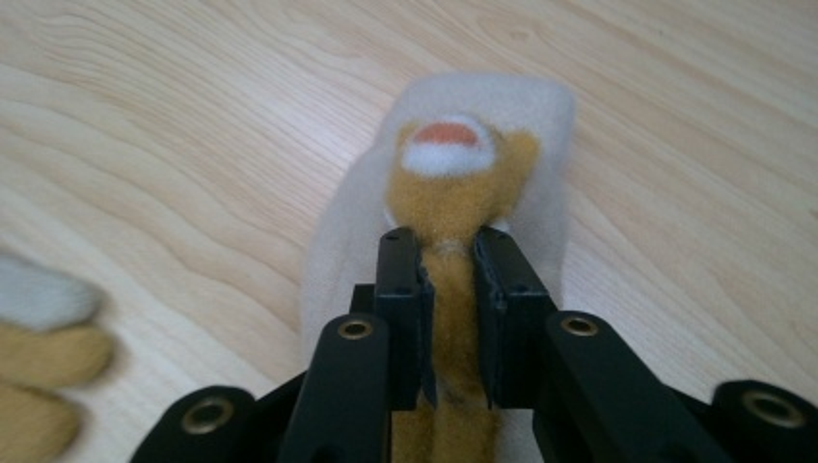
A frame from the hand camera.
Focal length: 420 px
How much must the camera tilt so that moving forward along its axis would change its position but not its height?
Approximately 68 deg
